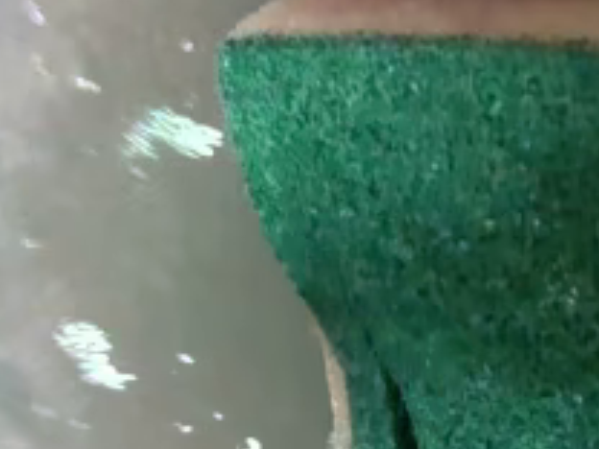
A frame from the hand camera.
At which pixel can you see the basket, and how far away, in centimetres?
I'd need a view that shows the basket, and this one doesn't.
Point to a green sponge, then give the depth in centimetres.
(519,208), 8.3 centimetres
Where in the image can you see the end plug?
I can't tell, because I don't see any end plug.
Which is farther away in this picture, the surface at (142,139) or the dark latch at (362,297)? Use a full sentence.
This image doesn't seem to have a dark latch in it.
